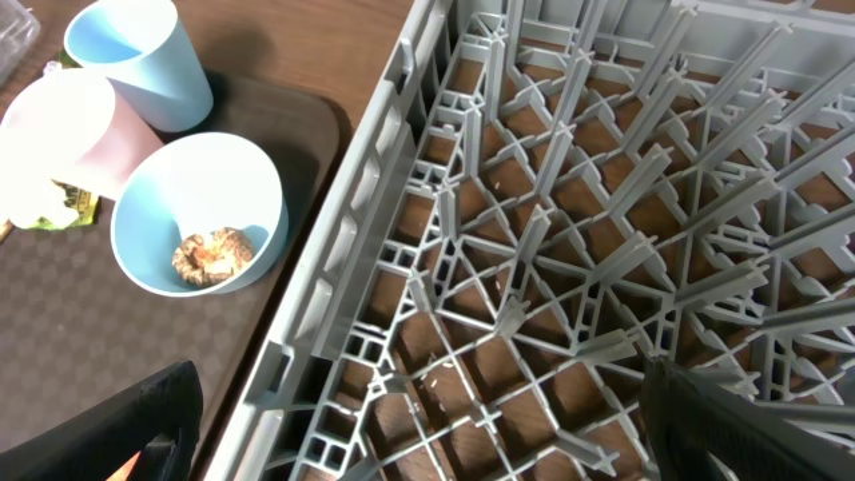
> Is the gripper going to be short of the light blue cup at pixel (203, 187) even after moving 10 cm in the direction it points? Answer yes or no.
Yes.
> Is the gripper going to be short of the pink cup at pixel (78, 140) even after moving 15 cm in the direction it points? Answer yes or no.
Yes.
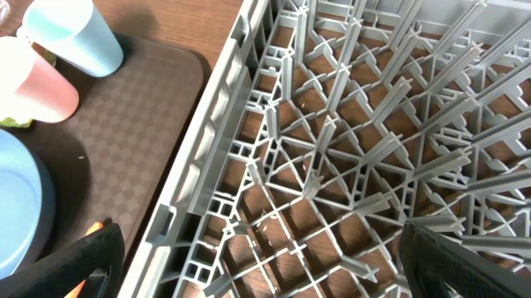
> Is the gripper going to be short of the light blue cup at pixel (65, 25) even after moving 20 cm in the direction it points? Answer yes or no.
Yes.
> Is the gripper going to be short of the pink cup at pixel (39, 96) even after moving 10 cm in the direction it points? Answer yes or no.
Yes.
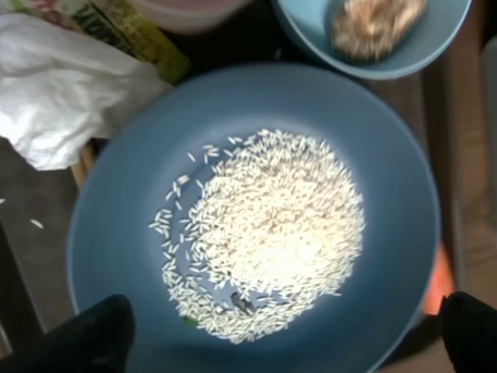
> Is the gripper going to be short of the light blue cup at pixel (306, 9) even after moving 10 cm in the direction it points? Answer yes or no.
Yes.
